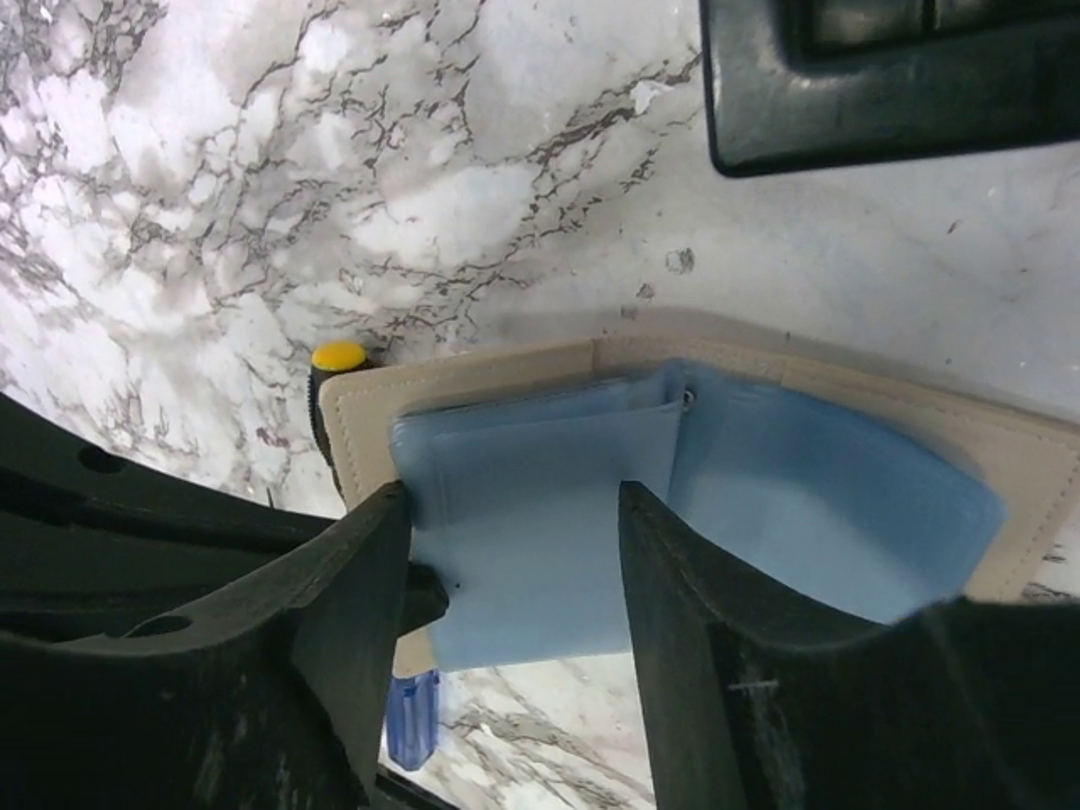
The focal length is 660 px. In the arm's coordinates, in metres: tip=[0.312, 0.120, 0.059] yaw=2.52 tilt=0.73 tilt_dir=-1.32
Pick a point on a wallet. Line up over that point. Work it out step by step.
Wallet: at (883, 496)
Going straight down, the gripper lands at: (519, 496)
Gap right in the picture ≈ 0.069 m
Gap up in the picture ≈ 0.004 m
Picture right, in the arm's axes = (cos(yaw), sin(yaw)) = (cos(2.52), sin(2.52)) = (-0.813, 0.582)
Picture up, in the arm's axes = (-sin(yaw), cos(yaw)) = (-0.582, -0.813)
Move = gap right · picture right + gap up · picture up = 0.069 · (-0.813, 0.582) + 0.004 · (-0.582, -0.813) = (-0.058, 0.037) m
Goal = tip + move = (0.312, 0.120) + (-0.058, 0.037) = (0.254, 0.157) m
Distance to move = √((-0.058)² + 0.037²) = 0.069 m
Already lined up (within 0.02 m)? 0.069 ≥ 0.02, so no
